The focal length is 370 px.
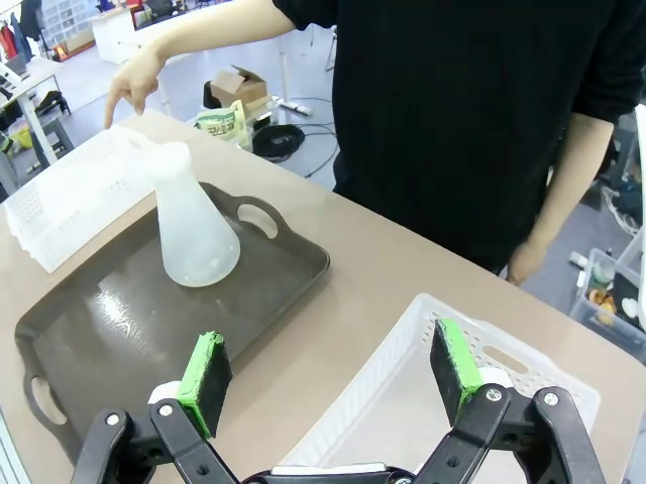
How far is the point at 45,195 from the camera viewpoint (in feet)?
1.865

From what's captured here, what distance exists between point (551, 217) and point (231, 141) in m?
1.812

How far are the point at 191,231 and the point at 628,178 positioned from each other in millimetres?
2615

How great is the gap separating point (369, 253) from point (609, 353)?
0.352 metres

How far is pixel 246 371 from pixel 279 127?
6.799 ft

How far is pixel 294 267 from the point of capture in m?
0.467

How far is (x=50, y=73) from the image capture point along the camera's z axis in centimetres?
140.5

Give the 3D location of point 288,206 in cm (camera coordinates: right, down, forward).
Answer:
(-5.3, -6.9, 55.0)

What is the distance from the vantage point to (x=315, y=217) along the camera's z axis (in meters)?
0.532

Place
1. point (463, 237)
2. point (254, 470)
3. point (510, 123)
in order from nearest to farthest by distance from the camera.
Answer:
point (254, 470) < point (510, 123) < point (463, 237)

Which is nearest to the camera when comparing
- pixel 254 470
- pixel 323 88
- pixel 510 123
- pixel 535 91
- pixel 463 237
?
pixel 254 470

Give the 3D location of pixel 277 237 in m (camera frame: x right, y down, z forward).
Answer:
(-0.062, -0.019, 0.493)

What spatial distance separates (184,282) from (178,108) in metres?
2.889

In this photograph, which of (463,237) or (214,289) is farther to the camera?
(463,237)

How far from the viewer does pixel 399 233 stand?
19.74 inches

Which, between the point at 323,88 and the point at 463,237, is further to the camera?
the point at 323,88

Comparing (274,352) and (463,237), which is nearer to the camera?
(274,352)

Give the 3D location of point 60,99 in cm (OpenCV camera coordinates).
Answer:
(-277.9, -161.0, 291.5)

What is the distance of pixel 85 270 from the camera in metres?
0.453

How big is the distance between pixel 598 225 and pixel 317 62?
286.6 centimetres

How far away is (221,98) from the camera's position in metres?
2.102

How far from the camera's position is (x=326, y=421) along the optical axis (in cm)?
27.5

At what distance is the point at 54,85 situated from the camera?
129.67 inches
